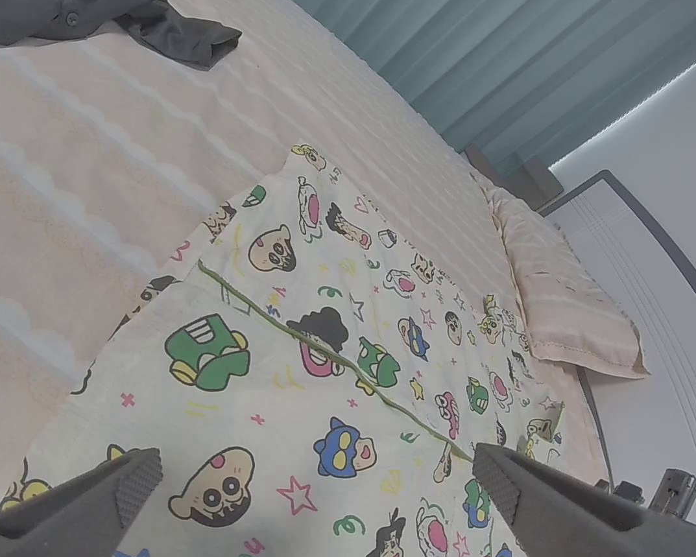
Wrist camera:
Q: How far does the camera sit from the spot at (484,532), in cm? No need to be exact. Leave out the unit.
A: 27
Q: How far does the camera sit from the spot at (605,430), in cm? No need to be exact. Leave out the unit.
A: 71
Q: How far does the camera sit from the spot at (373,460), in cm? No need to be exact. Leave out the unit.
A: 23
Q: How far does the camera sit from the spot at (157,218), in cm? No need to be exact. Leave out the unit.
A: 21
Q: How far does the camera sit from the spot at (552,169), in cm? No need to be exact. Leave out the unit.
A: 153
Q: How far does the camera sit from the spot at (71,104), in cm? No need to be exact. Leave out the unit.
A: 20
